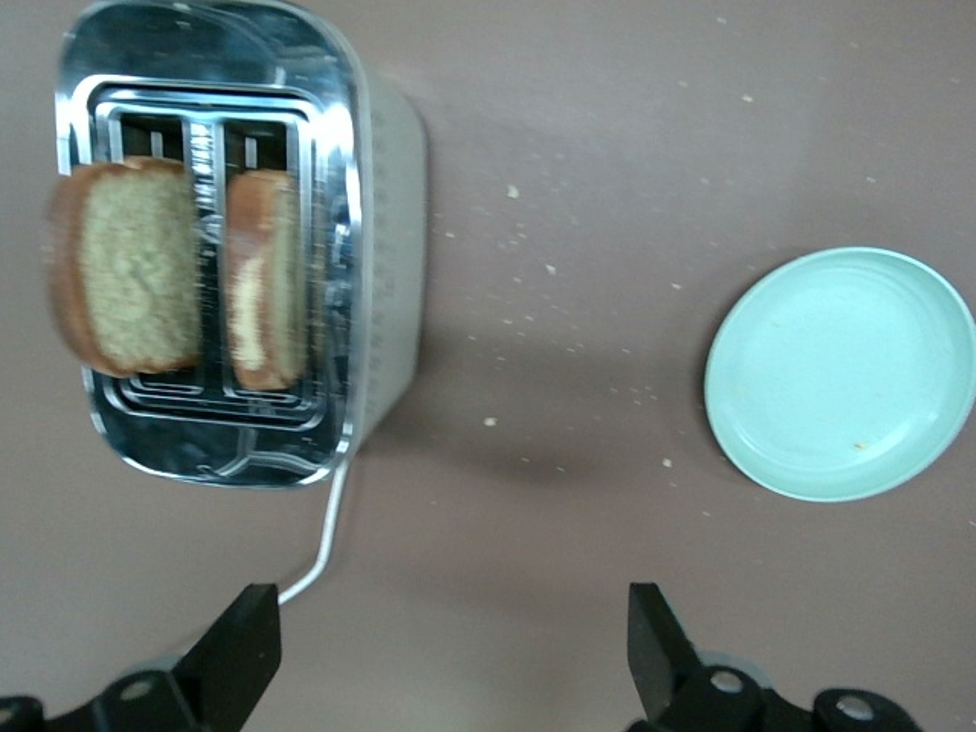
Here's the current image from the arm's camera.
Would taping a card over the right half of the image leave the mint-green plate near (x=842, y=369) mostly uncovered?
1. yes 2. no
2.
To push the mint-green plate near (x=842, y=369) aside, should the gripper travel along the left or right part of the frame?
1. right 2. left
1.
